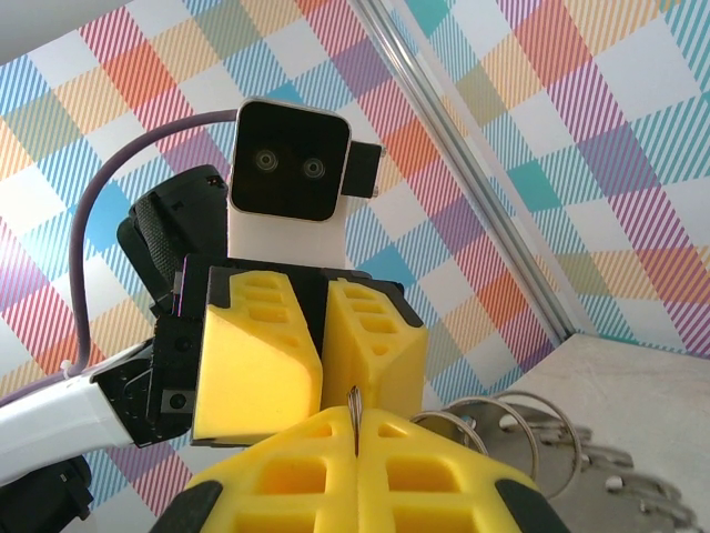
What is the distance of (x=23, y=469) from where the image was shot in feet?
1.049

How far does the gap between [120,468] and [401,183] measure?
2.287 feet

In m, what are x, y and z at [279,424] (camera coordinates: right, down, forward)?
(-0.016, 0.035, 0.097)

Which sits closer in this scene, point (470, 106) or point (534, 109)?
point (534, 109)

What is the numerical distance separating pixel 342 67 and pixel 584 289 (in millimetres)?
596

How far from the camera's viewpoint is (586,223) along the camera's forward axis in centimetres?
67.2

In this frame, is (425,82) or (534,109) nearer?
(534,109)

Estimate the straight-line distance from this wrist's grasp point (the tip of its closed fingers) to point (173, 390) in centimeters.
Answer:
10.2

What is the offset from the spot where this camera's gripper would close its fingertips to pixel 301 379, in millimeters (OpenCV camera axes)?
(-12, -11, 3)

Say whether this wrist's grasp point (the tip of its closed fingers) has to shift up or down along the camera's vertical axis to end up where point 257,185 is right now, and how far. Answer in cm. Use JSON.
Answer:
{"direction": "up", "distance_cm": 6.7}

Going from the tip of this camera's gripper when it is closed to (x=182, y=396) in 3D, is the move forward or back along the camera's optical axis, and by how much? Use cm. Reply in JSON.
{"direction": "forward", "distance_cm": 7.6}

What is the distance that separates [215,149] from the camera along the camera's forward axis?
75.8 cm

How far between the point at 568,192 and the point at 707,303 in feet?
0.762

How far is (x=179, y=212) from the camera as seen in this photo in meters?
0.230

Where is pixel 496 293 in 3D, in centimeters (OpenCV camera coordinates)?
(29.3, 5.1, 87.0)

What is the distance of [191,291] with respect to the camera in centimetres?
16.1

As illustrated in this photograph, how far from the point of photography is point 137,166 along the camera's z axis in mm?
733

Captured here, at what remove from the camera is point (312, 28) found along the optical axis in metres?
0.792

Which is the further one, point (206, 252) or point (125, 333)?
point (125, 333)

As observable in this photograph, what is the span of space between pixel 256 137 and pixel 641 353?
731mm

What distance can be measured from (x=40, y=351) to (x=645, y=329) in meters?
0.977

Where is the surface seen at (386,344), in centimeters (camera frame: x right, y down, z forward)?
(1.0, 2.0, 11.4)

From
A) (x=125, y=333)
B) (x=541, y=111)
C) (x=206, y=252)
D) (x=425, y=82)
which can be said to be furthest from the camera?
(x=425, y=82)

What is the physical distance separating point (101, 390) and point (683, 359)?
72.1 cm

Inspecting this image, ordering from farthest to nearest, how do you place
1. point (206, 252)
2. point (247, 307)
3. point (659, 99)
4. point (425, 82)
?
point (425, 82) > point (659, 99) > point (206, 252) > point (247, 307)

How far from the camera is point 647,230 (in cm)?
58.0

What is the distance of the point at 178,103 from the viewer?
746 mm
